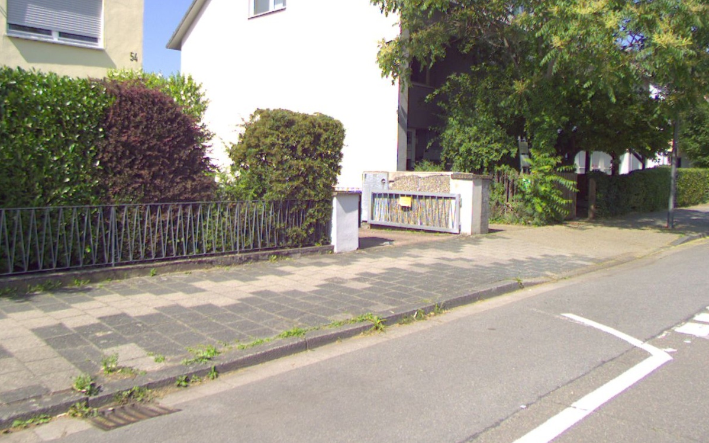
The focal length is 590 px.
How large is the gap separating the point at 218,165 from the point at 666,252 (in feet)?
29.5

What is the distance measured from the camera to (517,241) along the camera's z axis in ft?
40.3

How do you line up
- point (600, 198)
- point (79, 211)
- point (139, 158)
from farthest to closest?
point (600, 198) → point (139, 158) → point (79, 211)

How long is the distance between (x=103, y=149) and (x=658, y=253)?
10.4 meters

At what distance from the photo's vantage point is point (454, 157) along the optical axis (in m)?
17.2

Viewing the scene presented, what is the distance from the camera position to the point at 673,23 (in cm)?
1234

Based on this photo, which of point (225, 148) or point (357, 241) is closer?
point (225, 148)

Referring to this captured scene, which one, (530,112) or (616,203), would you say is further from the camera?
(616,203)

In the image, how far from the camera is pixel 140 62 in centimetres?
1472

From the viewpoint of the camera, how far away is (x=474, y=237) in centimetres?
1241

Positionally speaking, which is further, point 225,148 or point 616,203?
point 616,203

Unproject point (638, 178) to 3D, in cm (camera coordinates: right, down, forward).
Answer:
(894, -138, 2015)

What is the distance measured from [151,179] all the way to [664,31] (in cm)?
1031

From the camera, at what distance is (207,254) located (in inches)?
314

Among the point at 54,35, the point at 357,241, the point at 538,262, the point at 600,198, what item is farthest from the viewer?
the point at 600,198

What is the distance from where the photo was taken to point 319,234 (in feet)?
31.7

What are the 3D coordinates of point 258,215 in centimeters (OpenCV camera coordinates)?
(-148, -8, 899)

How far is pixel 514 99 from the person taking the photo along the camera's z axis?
16075 mm

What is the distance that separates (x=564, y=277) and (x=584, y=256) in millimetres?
2511

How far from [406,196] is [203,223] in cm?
645

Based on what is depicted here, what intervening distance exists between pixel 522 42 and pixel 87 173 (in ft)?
54.8

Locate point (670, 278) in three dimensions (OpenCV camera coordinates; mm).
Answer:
(4423, 739, 9139)

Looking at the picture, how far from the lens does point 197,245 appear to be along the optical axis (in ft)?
25.9
